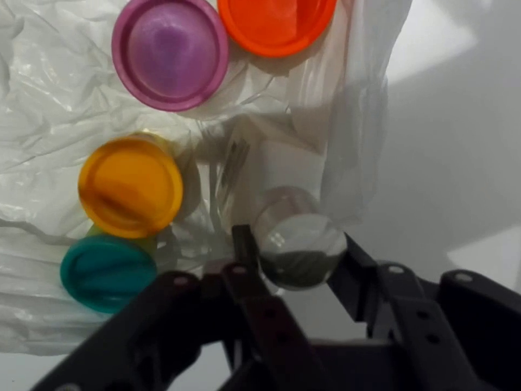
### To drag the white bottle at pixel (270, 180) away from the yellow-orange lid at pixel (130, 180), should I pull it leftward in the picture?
no

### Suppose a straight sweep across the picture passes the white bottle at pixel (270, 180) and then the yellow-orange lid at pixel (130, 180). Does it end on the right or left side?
left

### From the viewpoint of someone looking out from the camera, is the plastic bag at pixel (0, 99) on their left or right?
left

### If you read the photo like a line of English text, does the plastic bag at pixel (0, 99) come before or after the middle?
before

